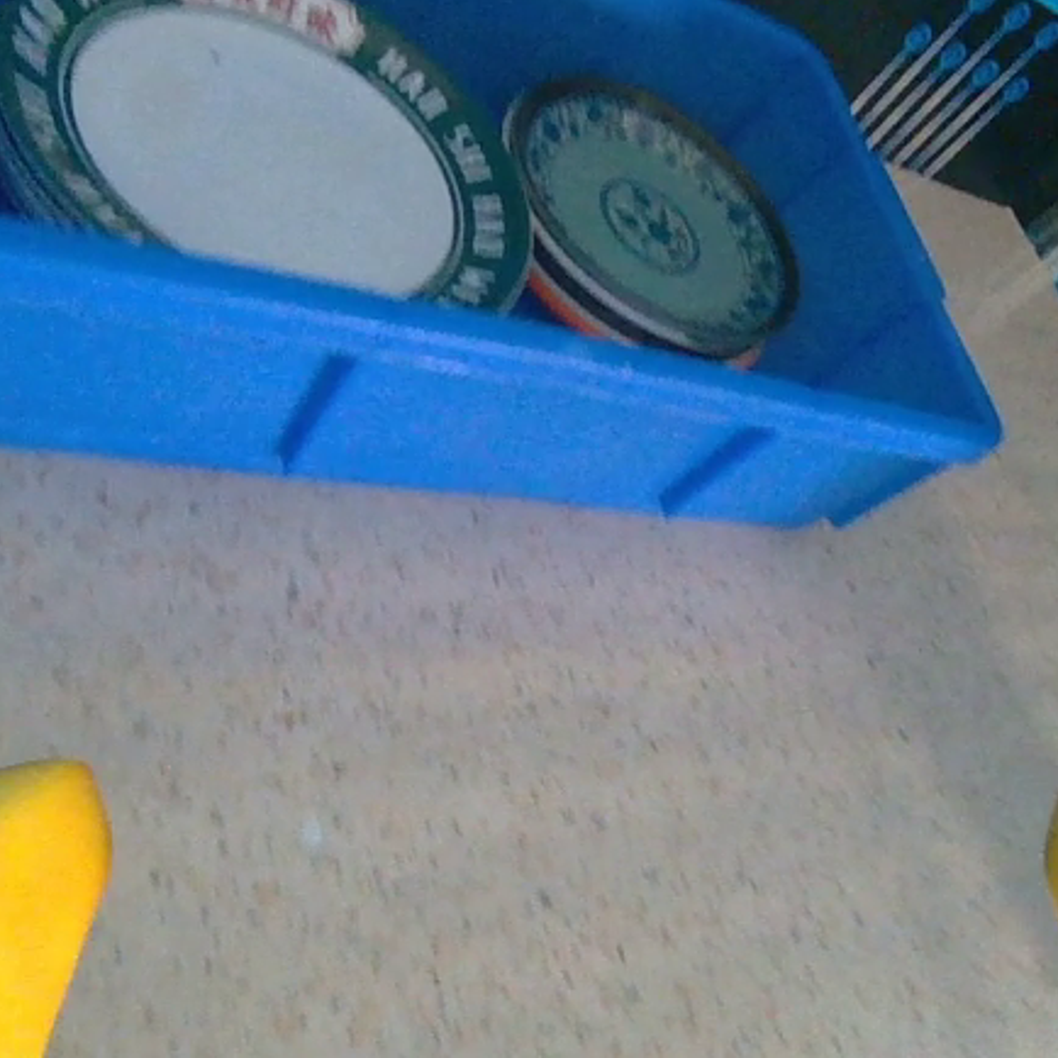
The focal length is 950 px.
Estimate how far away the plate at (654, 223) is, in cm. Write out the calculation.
Real size ~ 15.3 cm
Edge pixels: (506, 130), (796, 301)
Apparent size = sqrt((796 - 506)**2 + (301 - 130)**2) = 337 px
Distance = focal length * real size / apparent size = 950 * 15.3 / 337 = 43.1 cm
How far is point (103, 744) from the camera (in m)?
0.240
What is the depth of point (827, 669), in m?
0.393
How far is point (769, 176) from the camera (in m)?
0.473
